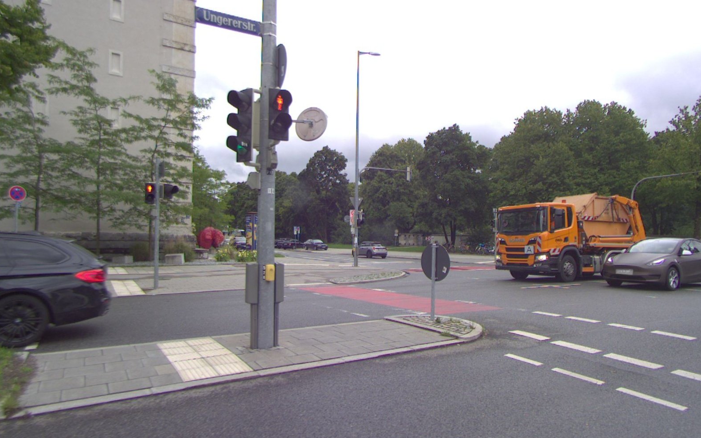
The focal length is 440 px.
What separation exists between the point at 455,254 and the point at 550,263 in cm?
2269

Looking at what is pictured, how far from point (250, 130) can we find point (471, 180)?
4347 centimetres

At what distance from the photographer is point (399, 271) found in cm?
1947

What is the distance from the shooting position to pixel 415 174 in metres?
54.6

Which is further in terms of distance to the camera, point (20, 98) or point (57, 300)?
point (20, 98)

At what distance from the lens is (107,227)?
23127 mm

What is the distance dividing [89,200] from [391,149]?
5371 centimetres

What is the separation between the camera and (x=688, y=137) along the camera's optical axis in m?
36.8

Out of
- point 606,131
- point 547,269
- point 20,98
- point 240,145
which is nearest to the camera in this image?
point 240,145

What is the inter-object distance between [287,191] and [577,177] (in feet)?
162

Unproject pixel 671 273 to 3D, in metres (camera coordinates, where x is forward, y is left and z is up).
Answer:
(13.50, -9.97, -1.64)

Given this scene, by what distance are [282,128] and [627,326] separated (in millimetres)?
6169

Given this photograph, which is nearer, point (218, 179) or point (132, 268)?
point (132, 268)

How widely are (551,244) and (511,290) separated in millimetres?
4649

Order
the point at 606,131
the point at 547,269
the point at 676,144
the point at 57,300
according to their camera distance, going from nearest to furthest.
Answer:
the point at 57,300 < the point at 547,269 < the point at 676,144 < the point at 606,131

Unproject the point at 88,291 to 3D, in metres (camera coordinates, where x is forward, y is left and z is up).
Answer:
(6.06, 3.63, -0.97)

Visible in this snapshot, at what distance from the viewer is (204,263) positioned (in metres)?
20.5

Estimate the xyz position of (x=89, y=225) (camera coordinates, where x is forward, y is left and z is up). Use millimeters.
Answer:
(22694, 13515, -339)

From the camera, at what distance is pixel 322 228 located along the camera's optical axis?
79638 millimetres

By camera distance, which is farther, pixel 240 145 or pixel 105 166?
pixel 105 166

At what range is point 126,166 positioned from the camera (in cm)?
2368

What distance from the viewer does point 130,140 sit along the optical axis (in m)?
23.8

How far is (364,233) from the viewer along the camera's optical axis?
212ft
